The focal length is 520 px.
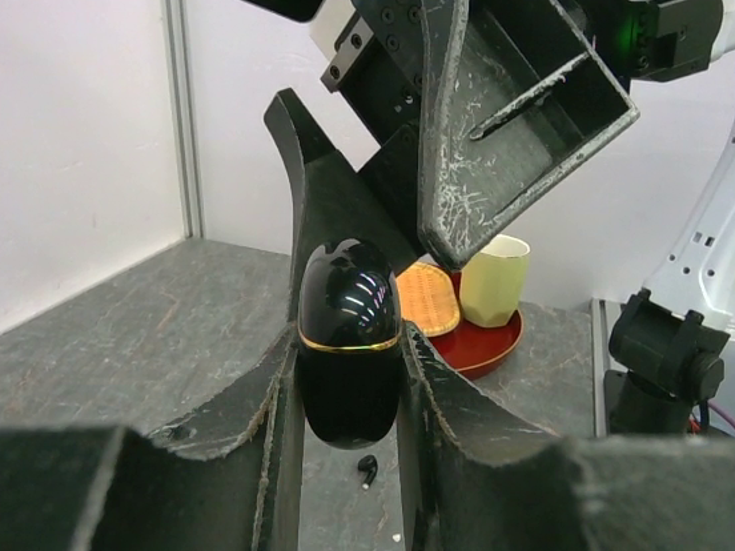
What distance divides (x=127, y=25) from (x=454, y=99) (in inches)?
32.53

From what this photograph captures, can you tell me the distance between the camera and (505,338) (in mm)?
678

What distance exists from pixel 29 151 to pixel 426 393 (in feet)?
2.50

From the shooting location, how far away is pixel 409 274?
2.620 feet

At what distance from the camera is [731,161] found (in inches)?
17.12

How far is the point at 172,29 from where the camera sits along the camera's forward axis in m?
0.86

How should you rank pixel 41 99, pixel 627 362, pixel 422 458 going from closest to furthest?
pixel 422 458 < pixel 627 362 < pixel 41 99

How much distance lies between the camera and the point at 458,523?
60 mm

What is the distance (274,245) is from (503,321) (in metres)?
0.46

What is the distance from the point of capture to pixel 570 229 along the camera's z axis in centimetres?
78.2

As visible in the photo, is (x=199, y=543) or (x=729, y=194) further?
(x=729, y=194)

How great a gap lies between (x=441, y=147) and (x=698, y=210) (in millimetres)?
427

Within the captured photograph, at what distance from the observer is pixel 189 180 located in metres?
0.97

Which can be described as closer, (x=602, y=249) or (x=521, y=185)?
(x=521, y=185)

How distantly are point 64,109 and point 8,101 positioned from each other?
0.08 m

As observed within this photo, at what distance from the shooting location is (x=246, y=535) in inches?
2.60

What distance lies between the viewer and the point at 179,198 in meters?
0.97

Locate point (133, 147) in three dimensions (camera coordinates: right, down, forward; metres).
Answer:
(-0.384, -0.211, 0.845)

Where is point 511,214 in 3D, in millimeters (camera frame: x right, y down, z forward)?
(37, -16, 135)

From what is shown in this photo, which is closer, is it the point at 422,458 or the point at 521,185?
the point at 422,458

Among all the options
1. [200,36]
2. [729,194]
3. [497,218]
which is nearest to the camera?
[497,218]

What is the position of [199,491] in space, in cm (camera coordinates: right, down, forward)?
(-1.5, 2.0, 4.7)

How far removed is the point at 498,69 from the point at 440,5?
0.03 metres
